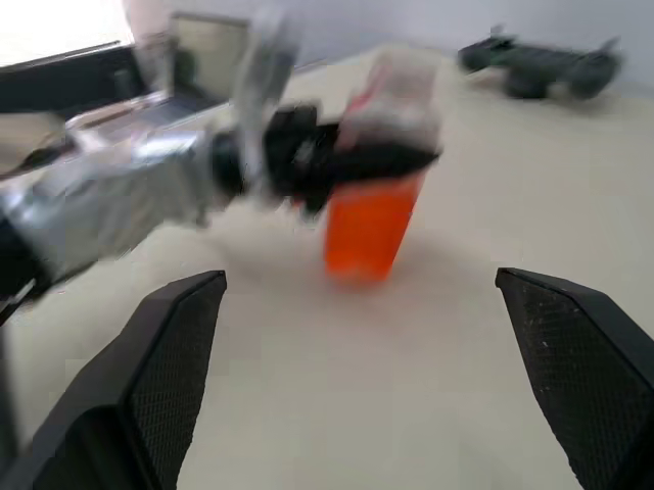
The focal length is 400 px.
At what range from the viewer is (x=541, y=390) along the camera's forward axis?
0.082 m

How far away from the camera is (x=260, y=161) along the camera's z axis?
0.248 meters

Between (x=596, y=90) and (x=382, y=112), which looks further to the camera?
(x=596, y=90)

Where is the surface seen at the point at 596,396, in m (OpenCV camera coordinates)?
(0.046, 0.025, 0.066)

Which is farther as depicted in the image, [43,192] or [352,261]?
[352,261]

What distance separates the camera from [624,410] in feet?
0.197

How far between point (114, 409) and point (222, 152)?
0.224m

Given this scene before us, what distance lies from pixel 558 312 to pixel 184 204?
23.8 cm

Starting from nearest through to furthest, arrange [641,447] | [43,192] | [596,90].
[641,447], [43,192], [596,90]

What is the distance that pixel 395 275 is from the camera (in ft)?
1.093

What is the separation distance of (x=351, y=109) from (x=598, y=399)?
21.0cm

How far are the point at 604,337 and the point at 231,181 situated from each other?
0.773ft

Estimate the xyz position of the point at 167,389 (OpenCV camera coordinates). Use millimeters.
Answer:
(-26, 24, 66)

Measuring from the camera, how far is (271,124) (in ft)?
0.823

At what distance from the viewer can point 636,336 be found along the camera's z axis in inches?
2.57

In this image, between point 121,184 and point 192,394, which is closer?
point 192,394

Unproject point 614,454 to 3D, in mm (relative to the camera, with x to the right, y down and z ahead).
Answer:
(46, 33, 62)

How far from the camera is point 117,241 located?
0.259m

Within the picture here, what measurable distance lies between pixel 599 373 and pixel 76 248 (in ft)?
0.886

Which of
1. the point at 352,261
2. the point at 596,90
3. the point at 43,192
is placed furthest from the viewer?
the point at 596,90

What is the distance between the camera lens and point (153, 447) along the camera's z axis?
0.061 meters

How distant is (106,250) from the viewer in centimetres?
26.0

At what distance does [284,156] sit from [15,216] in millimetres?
160
